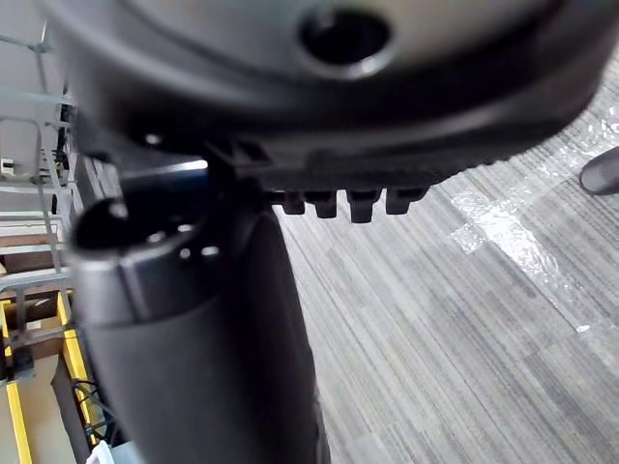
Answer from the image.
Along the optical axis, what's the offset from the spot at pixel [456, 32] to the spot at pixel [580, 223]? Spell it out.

forty-six centimetres

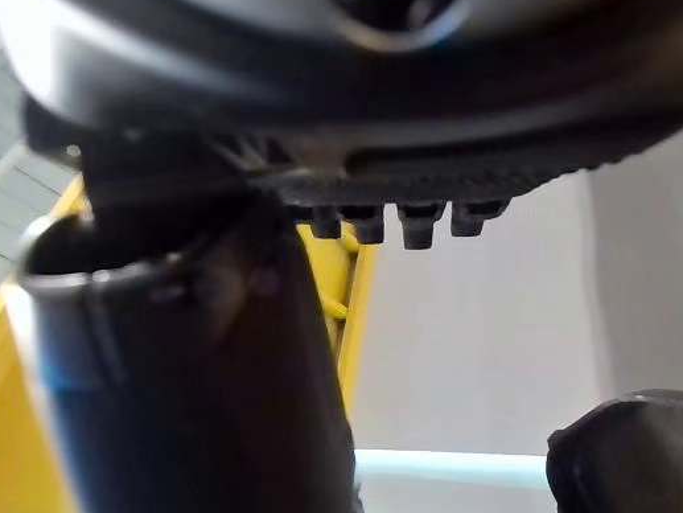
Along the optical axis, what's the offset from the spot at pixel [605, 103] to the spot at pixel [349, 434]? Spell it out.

three centimetres

